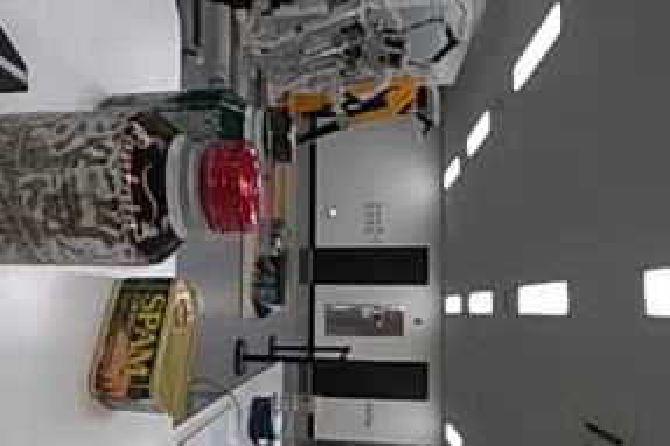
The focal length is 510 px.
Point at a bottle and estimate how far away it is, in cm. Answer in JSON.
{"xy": [54, 187], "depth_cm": 18.9}
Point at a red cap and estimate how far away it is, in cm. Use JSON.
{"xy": [232, 159], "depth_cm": 20.0}
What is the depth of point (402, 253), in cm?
720.3
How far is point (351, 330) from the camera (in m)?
7.44
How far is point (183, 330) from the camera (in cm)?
37.8
